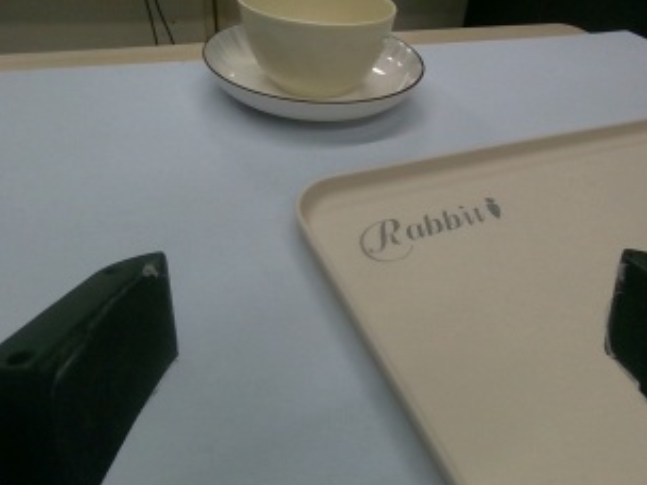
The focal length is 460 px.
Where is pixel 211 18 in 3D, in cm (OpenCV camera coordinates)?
(-33.4, -67.5, 138.6)

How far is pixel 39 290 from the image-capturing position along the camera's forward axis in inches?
8.53

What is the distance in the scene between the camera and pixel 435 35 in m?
0.60

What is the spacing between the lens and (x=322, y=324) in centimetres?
21.4

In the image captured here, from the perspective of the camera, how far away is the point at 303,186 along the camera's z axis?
292 mm

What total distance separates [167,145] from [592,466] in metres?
0.29

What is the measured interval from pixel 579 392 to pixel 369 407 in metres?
0.09

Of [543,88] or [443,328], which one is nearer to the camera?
[443,328]

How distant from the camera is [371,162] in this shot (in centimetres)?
31.8

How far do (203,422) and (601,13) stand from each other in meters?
1.21

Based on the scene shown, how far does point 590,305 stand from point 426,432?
0.408 feet

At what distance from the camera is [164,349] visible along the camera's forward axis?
0.284ft

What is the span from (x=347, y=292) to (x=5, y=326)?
147 mm

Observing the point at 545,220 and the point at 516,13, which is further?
the point at 516,13

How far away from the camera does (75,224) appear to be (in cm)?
25.1

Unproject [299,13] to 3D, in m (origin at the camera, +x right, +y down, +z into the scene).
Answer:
(-0.021, -0.199, 0.397)

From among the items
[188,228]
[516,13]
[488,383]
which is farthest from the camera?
[516,13]

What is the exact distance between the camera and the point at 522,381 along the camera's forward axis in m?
0.20

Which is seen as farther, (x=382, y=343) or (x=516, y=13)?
(x=516, y=13)

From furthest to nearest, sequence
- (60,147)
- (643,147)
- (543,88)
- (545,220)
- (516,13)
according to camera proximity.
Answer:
(516,13), (543,88), (643,147), (60,147), (545,220)

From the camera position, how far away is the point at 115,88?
37.0 centimetres

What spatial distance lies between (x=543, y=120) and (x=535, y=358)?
10.39 inches

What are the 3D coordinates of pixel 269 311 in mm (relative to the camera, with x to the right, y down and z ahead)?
(-25, 32, 217)
